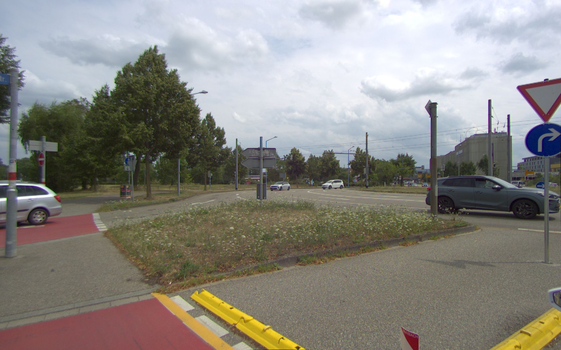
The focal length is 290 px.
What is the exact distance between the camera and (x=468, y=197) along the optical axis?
11803 mm

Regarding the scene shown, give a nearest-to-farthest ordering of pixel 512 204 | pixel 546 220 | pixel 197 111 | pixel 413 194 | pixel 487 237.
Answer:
pixel 487 237 < pixel 546 220 < pixel 512 204 < pixel 413 194 < pixel 197 111

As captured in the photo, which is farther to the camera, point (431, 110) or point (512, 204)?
point (512, 204)

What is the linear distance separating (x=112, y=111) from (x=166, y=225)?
16.0 m

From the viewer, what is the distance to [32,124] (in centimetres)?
3097

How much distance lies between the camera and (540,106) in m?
5.25

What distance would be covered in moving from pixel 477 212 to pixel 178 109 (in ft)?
63.2

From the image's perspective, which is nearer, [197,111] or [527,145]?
[527,145]

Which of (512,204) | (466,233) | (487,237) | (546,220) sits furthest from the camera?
(512,204)

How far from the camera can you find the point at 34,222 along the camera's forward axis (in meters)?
10.2

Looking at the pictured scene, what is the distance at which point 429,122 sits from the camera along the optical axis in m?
9.23

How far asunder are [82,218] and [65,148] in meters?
23.6

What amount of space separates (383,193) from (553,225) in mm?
15694

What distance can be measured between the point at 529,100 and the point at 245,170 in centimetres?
6247

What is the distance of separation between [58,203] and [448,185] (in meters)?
15.8

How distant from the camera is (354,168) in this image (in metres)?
76.8

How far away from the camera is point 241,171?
68.1 m

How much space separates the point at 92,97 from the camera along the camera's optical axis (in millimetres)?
20120

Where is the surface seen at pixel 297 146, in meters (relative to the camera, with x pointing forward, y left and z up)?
(69.24, -3.58, 7.06)

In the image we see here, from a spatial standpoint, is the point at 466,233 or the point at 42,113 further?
the point at 42,113

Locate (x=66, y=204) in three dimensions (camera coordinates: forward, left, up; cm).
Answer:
(1106, 830, -102)

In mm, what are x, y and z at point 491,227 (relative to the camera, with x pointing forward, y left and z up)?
(8396, -6085, -1422)

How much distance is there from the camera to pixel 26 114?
3397 cm
